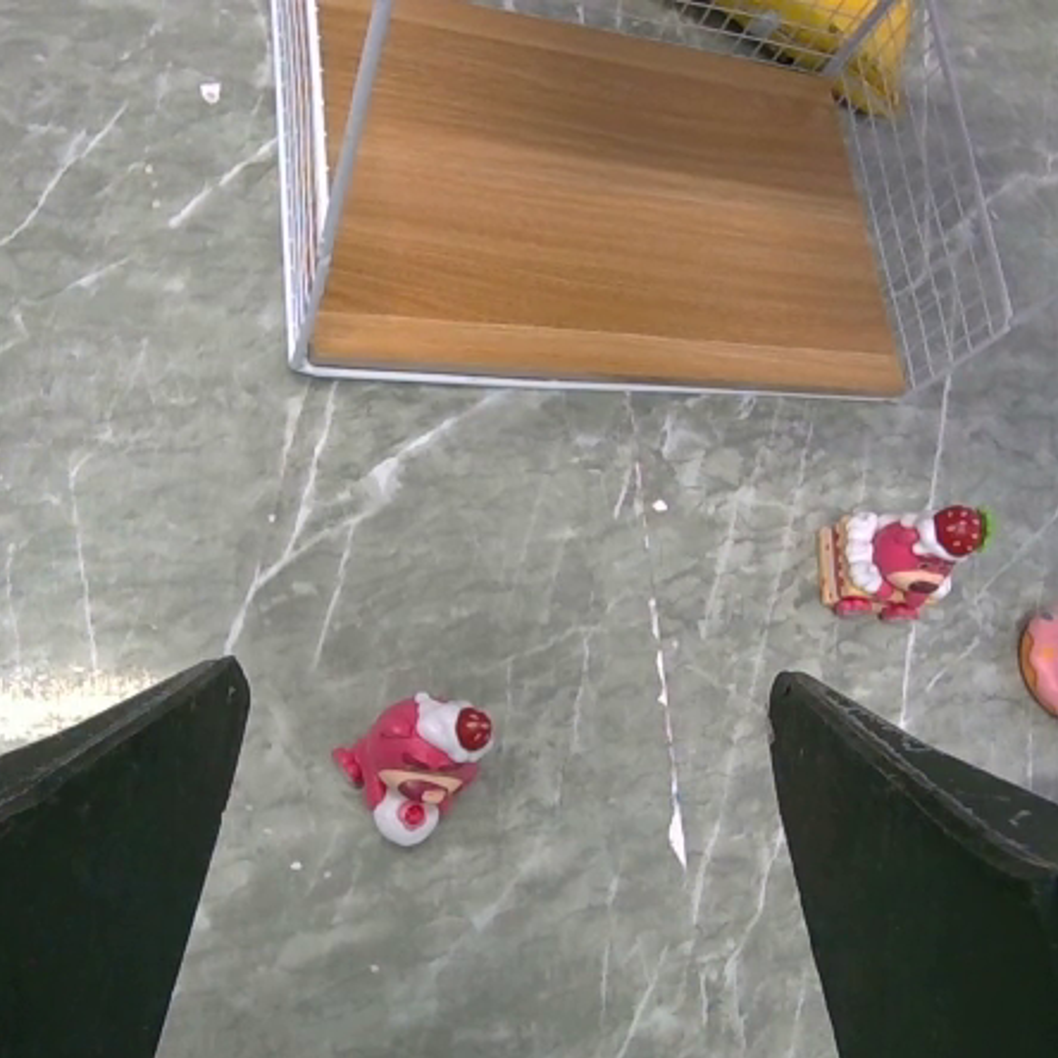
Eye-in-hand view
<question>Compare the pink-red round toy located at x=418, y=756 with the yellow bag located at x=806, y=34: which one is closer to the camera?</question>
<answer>The pink-red round toy is nearer.</answer>
